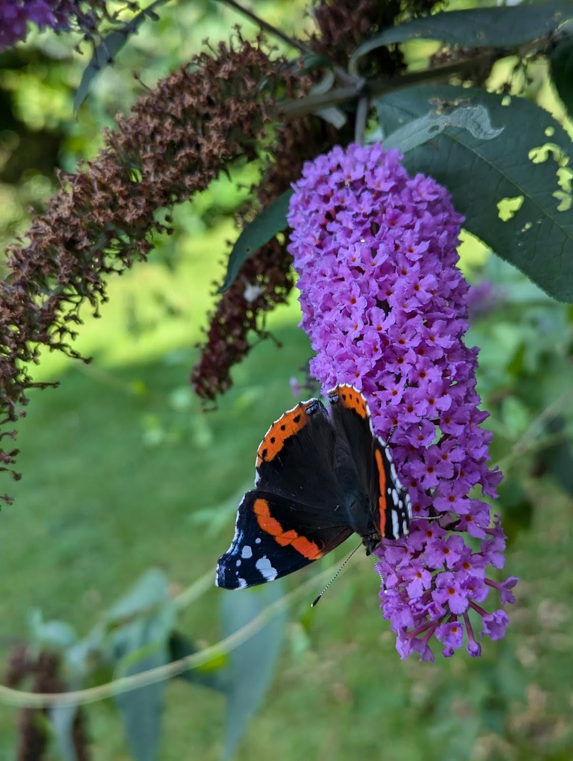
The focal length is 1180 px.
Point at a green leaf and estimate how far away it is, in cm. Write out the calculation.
Pixel: (249, 657)
Endpoints: (230, 758), (261, 587)
Span in the image = √((261 − 230)² + (758 − 587)²) = 174 px
Real span ≈ 7.1 cm
Depth = focal length × real span ÷ span in the image = 1180 × 7.1 ÷ 174 = 48.1 cm
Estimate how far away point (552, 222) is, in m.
0.314
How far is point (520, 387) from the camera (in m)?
0.546
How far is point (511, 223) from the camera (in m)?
0.319
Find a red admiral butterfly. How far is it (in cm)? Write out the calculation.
Pixel: (314, 491)
Endpoints: (229, 587), (370, 421)
Span in the image = √((370 − 229)² + (587 − 421)²) = 218 px
Real span ≈ 6.1 cm
Depth = focal length × real span ÷ span in the image = 1180 × 6.1 ÷ 218 = 33.0 cm
